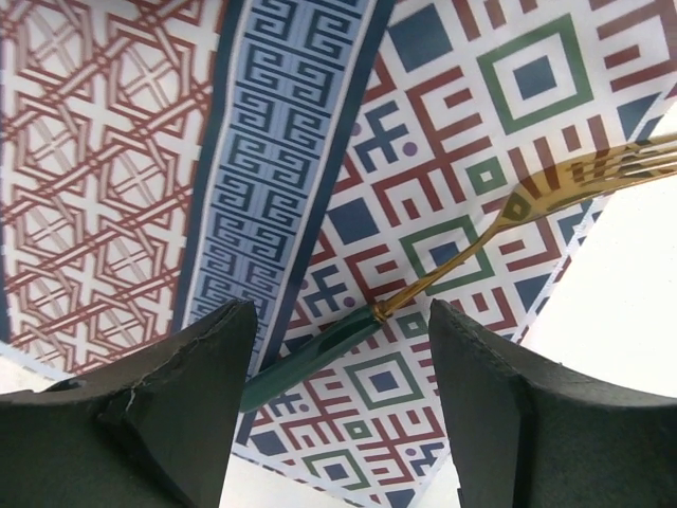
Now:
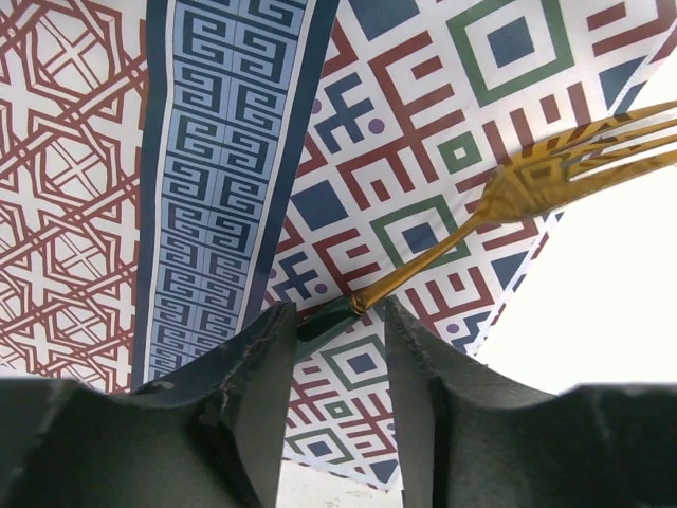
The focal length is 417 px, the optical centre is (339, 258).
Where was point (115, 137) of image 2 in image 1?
[176, 150]
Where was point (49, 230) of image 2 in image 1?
[105, 233]
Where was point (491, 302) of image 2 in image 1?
[514, 323]
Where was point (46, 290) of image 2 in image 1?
[93, 291]
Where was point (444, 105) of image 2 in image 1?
[473, 132]
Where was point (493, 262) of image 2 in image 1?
[516, 284]
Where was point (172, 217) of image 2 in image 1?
[217, 226]
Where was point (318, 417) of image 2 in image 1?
[337, 437]
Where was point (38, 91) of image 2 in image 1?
[115, 109]
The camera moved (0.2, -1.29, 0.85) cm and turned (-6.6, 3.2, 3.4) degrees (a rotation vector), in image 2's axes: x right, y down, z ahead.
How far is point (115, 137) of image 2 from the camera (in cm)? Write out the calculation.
Match in image 1: (176, 150)
Lens distortion: small
With the camera's turn undone = (176, 150) rotated by (6.6, -3.2, -3.4) degrees = (134, 105)
Disparity in y = 105 - 137 = -32 px
Pixels from centre = 105 - 258 = -153 px
Depth = (focal length * move down - pixels from centre * move ahead) / disparity = (417 * (-1.29) - (-153) * 0.85) / (-32) = (-537.93 - (-130.05)) / (-32) = -407.88 / (-32) = 12.7 cm
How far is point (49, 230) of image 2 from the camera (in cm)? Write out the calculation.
Match in image 1: (105, 233)
Lens distortion: small
With the camera's turn undone = (105, 233) rotated by (6.6, -3.2, -3.4) degrees = (68, 198)
Disparity in y = 198 - 230 = -32 px
Pixels from centre = 198 - 258 = -60 px
Depth = (focal length * move down - pixels from centre * move ahead) / disparity = (417 * (-1.29) - (-60) * 0.85) / (-32) = (-537.93 - (-51)) / (-32) = -486.93 / (-32) = 15.2 cm
